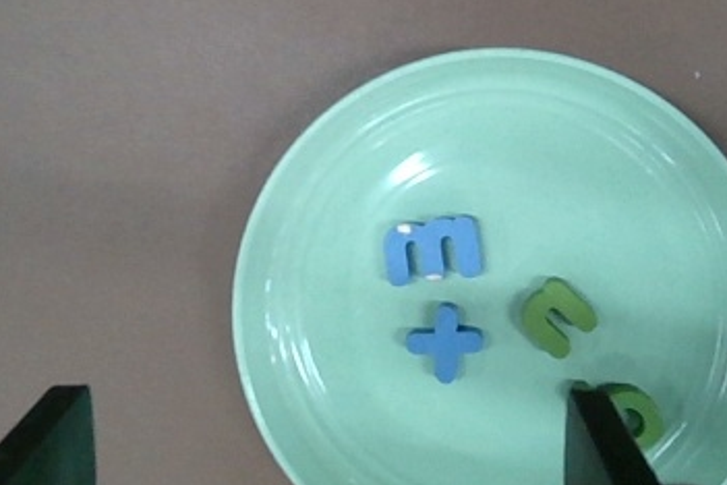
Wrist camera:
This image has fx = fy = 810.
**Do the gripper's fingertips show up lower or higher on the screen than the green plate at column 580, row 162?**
In the image, the gripper's fingertips appear lower than the green plate at column 580, row 162.

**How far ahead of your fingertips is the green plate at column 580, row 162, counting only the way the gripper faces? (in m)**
Looks like 0.146 m.

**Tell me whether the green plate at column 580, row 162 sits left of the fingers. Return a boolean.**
false

